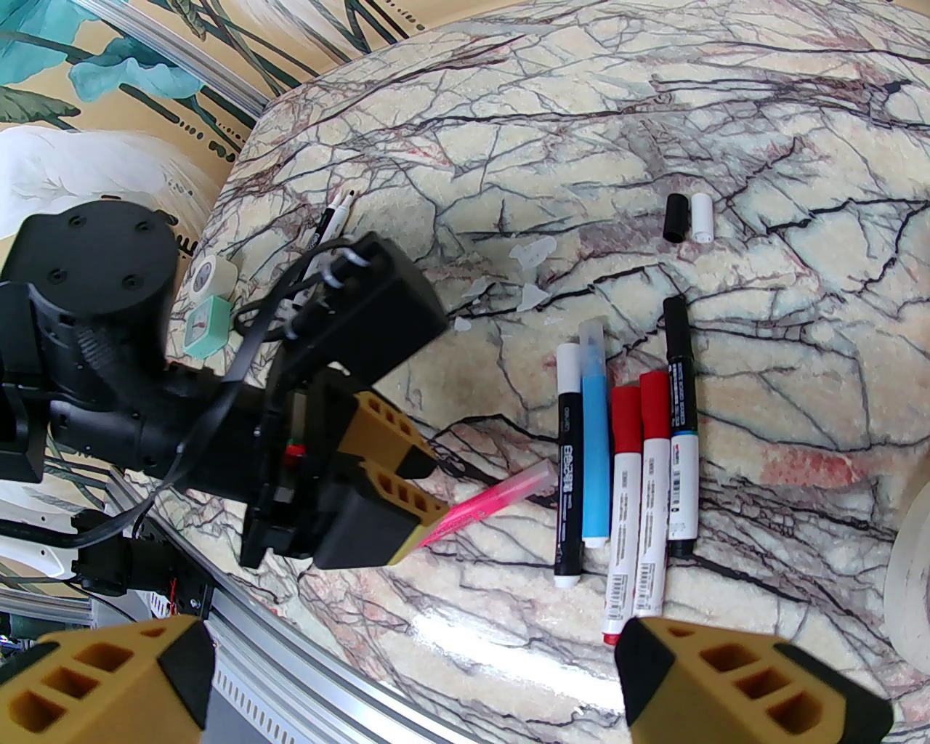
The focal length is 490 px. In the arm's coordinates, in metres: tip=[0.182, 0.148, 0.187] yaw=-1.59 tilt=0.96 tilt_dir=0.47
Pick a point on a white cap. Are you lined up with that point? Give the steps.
White cap: pixel (702, 205)
Spot straight below the gripper: (614, 559)
Gap right in the image ~ 0.088 m
Gap up in the image ~ 0.200 m
Image right, in the arm's axes = (cos(yaw), sin(yaw)) = (cos(-1.59), sin(-1.59)) = (-0.019, -1.000)
Image up, in the arm's axes = (-sin(yaw), cos(yaw)) = (1.000, -0.019)
Move = gap right * image right + gap up * image up = 0.088 * (-0.019, -1.000) + 0.200 * (1.000, -0.019) = (0.198, -0.092) m
Goal = tip + move = (0.182, 0.148) + (0.198, -0.092) = (0.380, 0.056) m
Distance to move = sqrt(0.198**2 + (-0.092)**2) = 0.218 m
Lined up (within 0.02 m)? 0.218 >= 0.02, so no
